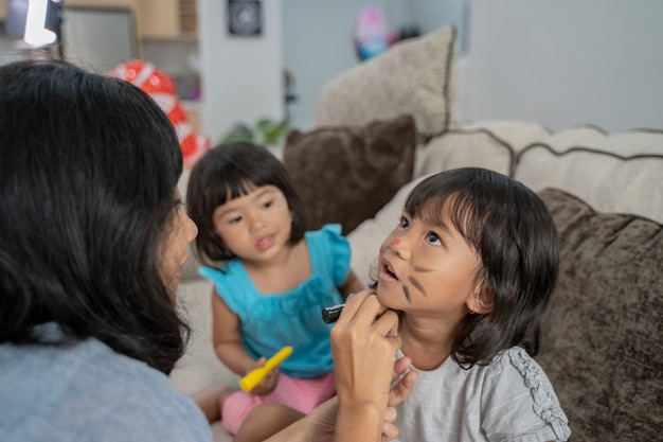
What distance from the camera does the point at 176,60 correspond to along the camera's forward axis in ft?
19.2

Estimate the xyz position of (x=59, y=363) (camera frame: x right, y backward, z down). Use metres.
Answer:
(-0.24, -0.50, 0.13)

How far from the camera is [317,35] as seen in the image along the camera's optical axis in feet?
20.2

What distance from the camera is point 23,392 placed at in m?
0.49

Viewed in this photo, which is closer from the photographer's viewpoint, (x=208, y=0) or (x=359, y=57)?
(x=359, y=57)

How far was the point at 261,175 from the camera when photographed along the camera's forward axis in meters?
1.15

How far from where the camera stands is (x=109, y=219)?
53cm

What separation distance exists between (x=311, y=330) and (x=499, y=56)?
4.26 ft

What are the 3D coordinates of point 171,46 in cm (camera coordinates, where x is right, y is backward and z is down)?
(-165, -582, -179)

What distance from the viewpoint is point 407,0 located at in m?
6.00

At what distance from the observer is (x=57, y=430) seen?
48 cm

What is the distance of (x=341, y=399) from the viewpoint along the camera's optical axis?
28.8 inches

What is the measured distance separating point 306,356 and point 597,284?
23.5 inches

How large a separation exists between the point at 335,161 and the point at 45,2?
0.90 m

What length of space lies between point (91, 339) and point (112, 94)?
0.24 m

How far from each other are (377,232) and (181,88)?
194 inches

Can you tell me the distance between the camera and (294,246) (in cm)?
128

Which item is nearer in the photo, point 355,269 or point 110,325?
point 110,325

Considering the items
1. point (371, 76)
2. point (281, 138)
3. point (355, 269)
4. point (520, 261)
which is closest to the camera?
point (520, 261)

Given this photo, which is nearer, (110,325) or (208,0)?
(110,325)

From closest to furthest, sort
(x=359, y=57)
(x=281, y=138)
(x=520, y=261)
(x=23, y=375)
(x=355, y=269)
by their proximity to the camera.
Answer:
1. (x=23, y=375)
2. (x=520, y=261)
3. (x=355, y=269)
4. (x=359, y=57)
5. (x=281, y=138)

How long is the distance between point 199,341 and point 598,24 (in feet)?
4.45

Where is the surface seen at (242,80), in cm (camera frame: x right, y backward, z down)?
(-76, -481, -120)
